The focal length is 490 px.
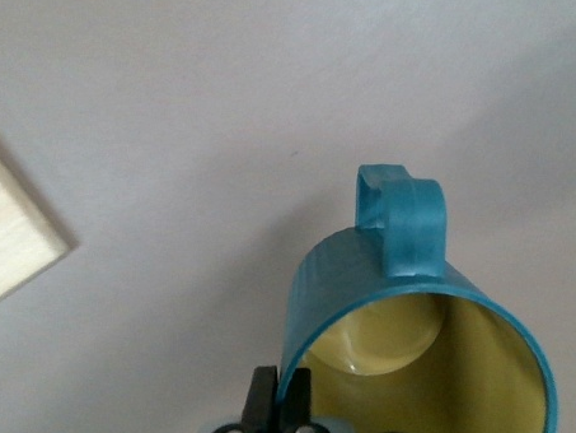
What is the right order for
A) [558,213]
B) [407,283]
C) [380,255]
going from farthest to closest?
[558,213] > [380,255] > [407,283]

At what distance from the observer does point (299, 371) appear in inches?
6.07

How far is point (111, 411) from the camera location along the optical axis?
1.374 ft

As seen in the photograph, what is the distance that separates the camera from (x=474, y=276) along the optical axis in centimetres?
35.7

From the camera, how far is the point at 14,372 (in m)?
0.415

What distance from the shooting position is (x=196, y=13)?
324 mm

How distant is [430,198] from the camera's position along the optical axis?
0.429 feet

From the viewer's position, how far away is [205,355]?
39.6 cm

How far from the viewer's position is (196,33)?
0.327 metres

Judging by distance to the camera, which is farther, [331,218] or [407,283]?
[331,218]

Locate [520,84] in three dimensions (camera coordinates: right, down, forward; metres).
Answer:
(0.155, -0.087, 0.316)

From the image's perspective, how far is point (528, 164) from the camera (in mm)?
330

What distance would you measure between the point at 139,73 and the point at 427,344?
256mm

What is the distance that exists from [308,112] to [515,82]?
139mm

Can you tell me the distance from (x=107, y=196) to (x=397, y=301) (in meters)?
0.243

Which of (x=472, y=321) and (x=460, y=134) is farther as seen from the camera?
(x=460, y=134)

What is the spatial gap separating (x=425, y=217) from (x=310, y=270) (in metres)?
0.065

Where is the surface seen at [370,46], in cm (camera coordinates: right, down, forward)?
(5.4, -11.1, 31.9)

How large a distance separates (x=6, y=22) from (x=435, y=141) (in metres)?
0.300

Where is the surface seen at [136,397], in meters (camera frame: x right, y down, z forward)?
(-0.124, 0.150, 0.413)

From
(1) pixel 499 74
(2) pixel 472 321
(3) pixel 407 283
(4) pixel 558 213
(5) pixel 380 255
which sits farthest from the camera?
(4) pixel 558 213

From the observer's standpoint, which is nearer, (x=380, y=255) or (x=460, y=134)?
(x=380, y=255)

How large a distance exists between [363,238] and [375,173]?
0.082ft
